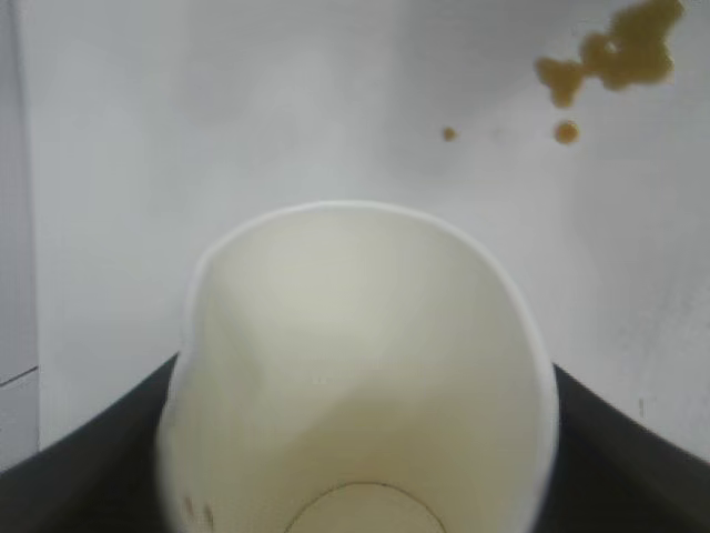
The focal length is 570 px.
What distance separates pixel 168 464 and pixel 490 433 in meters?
0.070

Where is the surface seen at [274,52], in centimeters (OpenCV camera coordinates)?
(-3.8, -8.5, 24.7)

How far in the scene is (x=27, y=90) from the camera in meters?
0.311

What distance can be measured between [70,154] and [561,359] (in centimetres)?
26.7

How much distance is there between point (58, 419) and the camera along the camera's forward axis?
1.233 feet

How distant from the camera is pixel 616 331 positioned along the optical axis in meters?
0.222

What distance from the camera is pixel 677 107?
7.68 inches

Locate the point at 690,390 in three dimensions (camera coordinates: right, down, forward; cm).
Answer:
(12.3, 5.2, 21.6)

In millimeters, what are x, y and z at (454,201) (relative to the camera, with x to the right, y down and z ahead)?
(38, -20, 234)

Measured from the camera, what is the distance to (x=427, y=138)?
231 millimetres

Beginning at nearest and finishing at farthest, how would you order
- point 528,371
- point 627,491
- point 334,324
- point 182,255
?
point 627,491 → point 528,371 → point 334,324 → point 182,255

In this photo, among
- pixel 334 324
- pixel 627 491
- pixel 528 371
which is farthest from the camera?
pixel 334 324

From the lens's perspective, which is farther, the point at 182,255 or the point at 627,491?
the point at 182,255

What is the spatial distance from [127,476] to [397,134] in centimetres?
18.2

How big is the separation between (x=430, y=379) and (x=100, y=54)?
0.236 metres

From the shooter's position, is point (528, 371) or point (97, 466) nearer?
point (97, 466)

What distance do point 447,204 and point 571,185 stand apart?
48mm

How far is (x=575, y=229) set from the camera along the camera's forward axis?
0.717 ft

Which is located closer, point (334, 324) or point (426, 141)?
point (334, 324)

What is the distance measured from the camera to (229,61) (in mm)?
256

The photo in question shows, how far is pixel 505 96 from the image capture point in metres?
0.216

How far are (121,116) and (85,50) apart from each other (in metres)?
0.036

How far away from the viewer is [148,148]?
28.6cm
